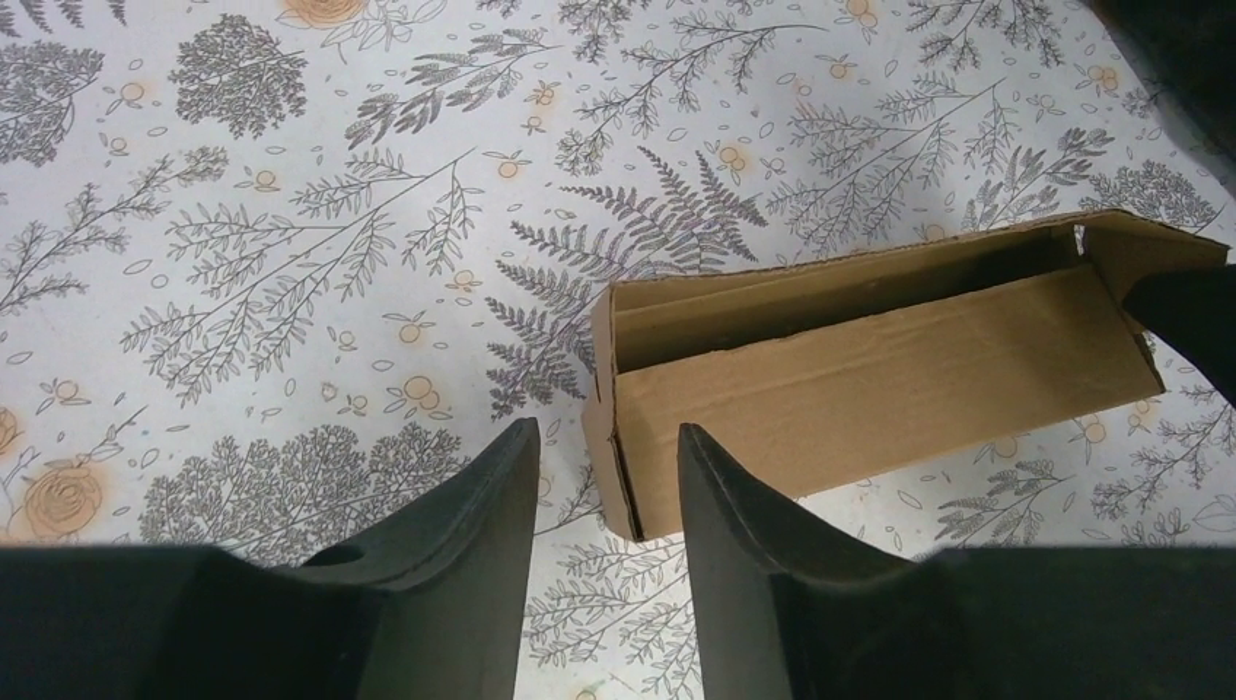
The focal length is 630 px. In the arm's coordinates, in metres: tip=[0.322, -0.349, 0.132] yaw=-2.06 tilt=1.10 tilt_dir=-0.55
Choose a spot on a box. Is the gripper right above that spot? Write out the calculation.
Box: at (860, 363)
Spot straight below the gripper: (581, 463)
Offset right in the picture: about 0.080 m
Offset up in the picture: about 0.027 m
Picture right, in the arm's axes = (cos(yaw), sin(yaw)) = (cos(-2.06), sin(-2.06)) = (-0.470, -0.883)
Picture up, in the arm's axes = (-sin(yaw), cos(yaw)) = (0.883, -0.470)
Move = offset right * picture right + offset up * picture up = 0.080 * (-0.470, -0.883) + 0.027 * (0.883, -0.470) = (-0.014, -0.083) m
New position = tip + move = (0.322, -0.349) + (-0.014, -0.083) = (0.308, -0.432) m
Length of the move = sqrt((-0.014)^2 + (-0.083)^2) = 0.084 m
Lined up (within 0.02 m)? 0.084 >= 0.02, so no
